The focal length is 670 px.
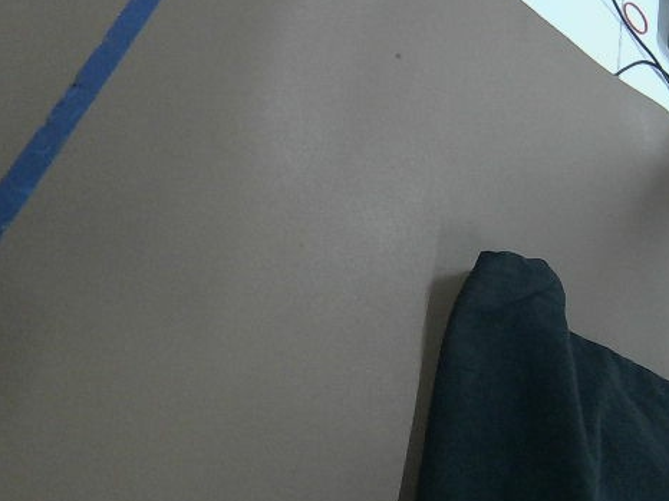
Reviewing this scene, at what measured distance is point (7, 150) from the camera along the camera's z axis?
0.784ft

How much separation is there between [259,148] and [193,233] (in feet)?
0.17

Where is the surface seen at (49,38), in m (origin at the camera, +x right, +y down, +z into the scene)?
(-0.110, -0.082, 0.259)

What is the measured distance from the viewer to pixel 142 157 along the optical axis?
264mm

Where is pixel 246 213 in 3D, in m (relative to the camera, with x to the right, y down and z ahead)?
(-0.037, -0.016, 0.280)

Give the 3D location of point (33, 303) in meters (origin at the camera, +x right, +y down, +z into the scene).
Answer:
(-0.100, 0.017, 0.228)

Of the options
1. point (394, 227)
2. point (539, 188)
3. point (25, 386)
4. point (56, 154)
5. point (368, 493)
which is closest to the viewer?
point (25, 386)

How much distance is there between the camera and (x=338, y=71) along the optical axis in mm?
331

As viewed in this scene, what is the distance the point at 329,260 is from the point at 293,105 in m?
0.08

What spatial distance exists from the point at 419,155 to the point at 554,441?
152 millimetres

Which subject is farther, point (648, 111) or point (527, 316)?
point (648, 111)

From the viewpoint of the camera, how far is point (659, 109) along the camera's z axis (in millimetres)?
482

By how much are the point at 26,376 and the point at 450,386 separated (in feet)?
0.56

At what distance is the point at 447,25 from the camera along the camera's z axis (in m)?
0.39

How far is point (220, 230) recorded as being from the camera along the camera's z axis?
0.27 meters

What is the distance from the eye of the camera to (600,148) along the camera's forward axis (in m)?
0.43

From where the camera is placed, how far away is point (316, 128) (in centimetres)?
31.3

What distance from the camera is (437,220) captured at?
0.34 m

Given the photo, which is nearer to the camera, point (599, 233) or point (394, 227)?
point (394, 227)

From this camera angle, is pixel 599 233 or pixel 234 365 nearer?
pixel 234 365

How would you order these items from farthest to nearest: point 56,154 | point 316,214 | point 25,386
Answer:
point 316,214, point 56,154, point 25,386

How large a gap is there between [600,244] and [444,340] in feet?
0.48

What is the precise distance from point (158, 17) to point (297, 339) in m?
0.15
